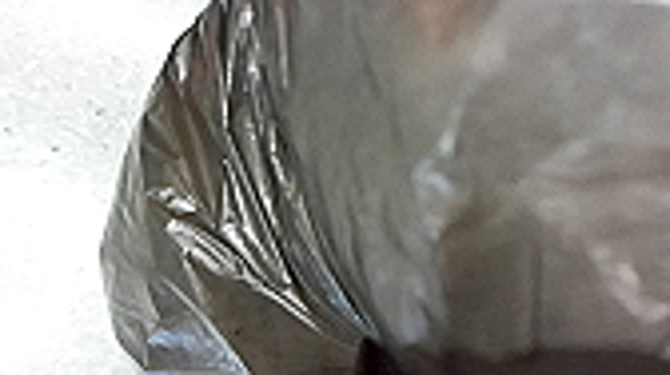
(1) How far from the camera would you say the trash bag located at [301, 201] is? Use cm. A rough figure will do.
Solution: That's 14 centimetres.
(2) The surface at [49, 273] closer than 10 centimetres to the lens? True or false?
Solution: False.
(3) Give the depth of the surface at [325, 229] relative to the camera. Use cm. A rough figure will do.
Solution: Looks like 13 centimetres.
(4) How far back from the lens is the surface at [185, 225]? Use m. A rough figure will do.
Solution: It's 0.15 metres away.
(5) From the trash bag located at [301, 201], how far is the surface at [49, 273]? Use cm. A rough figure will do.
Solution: Looks like 27 centimetres.
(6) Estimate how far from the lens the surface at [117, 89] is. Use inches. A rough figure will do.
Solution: About 12 inches.
